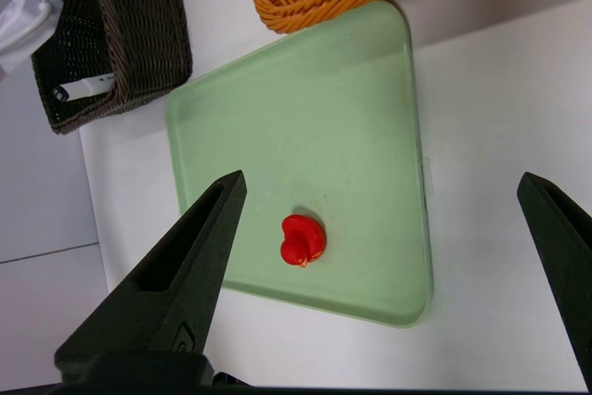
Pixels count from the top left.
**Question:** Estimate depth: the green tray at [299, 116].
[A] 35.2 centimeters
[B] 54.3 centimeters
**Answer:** A

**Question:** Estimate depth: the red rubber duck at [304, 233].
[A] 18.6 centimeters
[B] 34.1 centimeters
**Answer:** B

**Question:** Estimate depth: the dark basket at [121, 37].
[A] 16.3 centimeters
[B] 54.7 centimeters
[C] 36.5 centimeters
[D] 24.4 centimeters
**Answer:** C

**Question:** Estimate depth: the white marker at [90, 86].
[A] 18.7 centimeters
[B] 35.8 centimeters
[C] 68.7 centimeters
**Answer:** B

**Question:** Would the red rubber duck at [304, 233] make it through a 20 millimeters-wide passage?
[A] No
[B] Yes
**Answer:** A

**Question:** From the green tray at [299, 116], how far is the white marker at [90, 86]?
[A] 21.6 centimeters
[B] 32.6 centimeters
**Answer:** A

